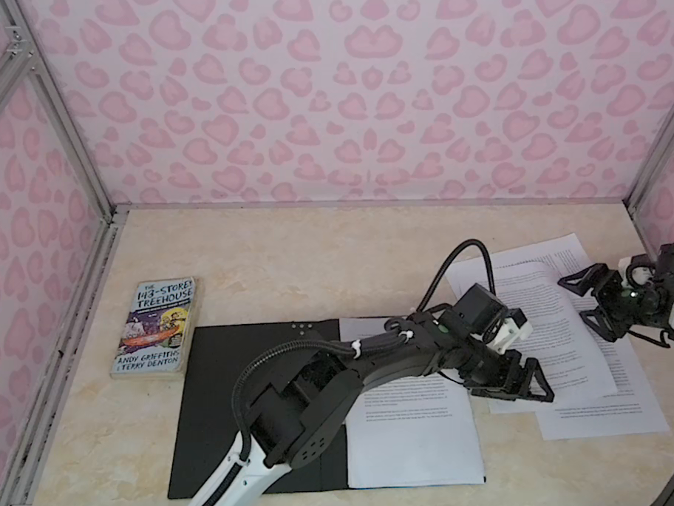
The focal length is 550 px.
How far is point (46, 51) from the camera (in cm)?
98.5
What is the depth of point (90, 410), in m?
0.94
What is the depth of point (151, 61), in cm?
100.3
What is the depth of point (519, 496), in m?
0.85
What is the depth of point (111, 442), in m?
0.90
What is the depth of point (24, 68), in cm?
91.1
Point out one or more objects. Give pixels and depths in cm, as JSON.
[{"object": "black file folder", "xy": [215, 346], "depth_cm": 103.7}, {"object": "colourful paperback book", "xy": [154, 342], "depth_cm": 98.7}]
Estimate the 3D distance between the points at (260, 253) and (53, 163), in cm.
43.6
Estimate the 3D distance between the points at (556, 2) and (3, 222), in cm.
99.9
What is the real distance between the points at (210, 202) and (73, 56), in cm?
40.4
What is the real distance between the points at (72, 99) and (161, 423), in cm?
63.1
